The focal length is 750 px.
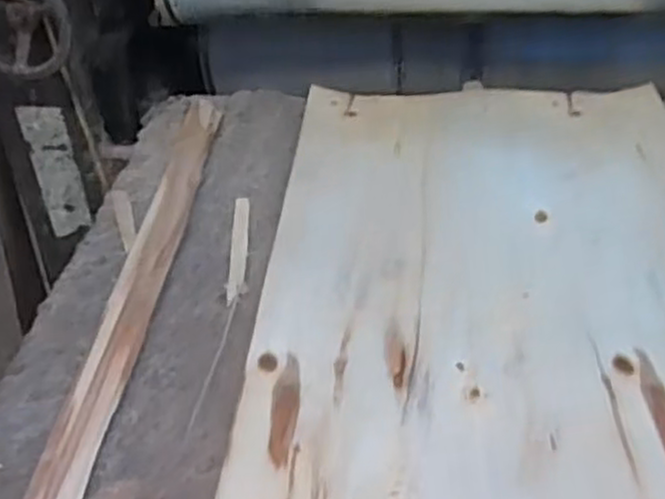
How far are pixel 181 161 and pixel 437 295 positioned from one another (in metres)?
0.49

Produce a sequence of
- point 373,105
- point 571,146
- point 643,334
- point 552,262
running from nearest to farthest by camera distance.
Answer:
point 643,334 < point 552,262 < point 571,146 < point 373,105

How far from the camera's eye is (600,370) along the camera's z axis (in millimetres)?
788

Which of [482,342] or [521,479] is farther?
[482,342]

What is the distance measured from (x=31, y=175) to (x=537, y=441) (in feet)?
3.19

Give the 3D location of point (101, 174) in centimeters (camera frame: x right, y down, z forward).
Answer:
(-37.8, -12.4, 127.1)

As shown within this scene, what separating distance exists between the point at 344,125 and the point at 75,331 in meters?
0.54

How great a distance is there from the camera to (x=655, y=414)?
0.74 meters

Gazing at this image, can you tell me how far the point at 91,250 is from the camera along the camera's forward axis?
1.03m

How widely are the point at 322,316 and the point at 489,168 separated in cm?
37.0

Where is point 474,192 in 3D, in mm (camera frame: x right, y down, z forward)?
(201, -80, 1040)

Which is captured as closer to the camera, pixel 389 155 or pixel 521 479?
pixel 521 479

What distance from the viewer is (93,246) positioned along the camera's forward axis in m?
1.04

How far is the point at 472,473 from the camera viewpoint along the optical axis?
703 millimetres

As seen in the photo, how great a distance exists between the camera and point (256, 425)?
771 mm

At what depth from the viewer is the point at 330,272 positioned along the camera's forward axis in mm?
948

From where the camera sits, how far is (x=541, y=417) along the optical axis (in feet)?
2.45

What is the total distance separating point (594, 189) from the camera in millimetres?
1026

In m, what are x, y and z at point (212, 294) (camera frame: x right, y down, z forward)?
(-0.147, 0.056, 0.943)

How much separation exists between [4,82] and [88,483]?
2.406 ft

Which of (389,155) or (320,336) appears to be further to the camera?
(389,155)

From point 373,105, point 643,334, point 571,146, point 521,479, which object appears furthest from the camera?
point 373,105

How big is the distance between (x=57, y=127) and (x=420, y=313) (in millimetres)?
707
